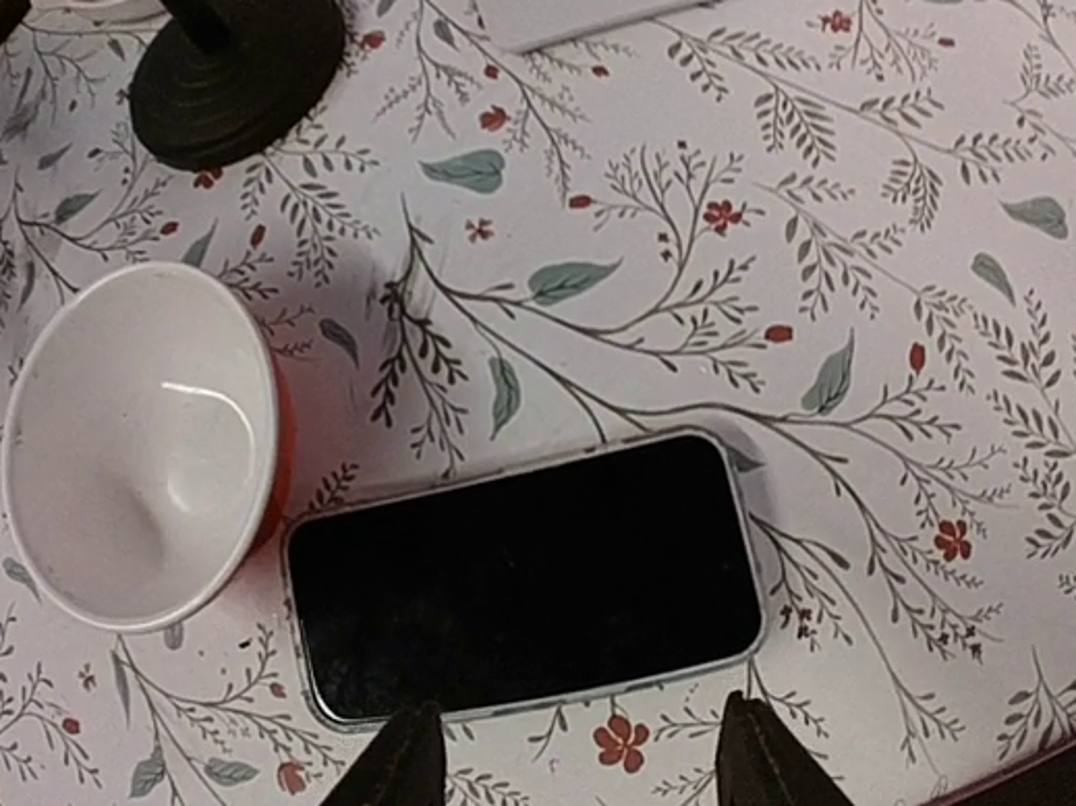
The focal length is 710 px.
> Can you estimate how wide the phone at (581, 577) actually is? Use a full sentence.
In reality, the phone at (581, 577) is 70 millimetres wide.
> distance from camera to the phone at (581, 577)? Use a full sentence.
In this image, the depth of the phone at (581, 577) is roughly 206 millimetres.
